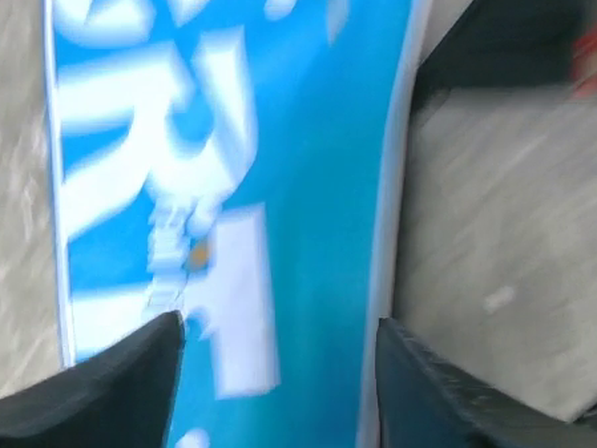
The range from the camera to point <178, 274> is 25.3 centimetres.
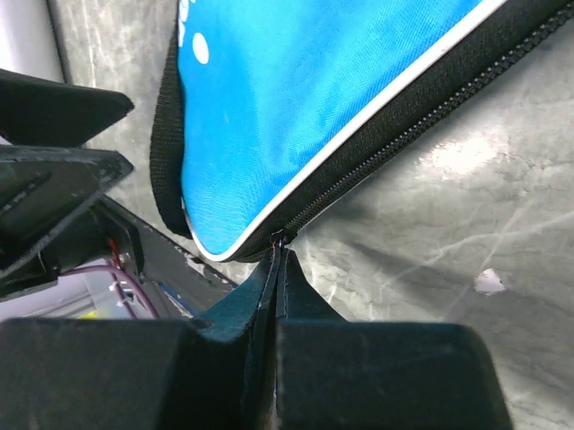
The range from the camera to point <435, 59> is 8.2 centimetres.
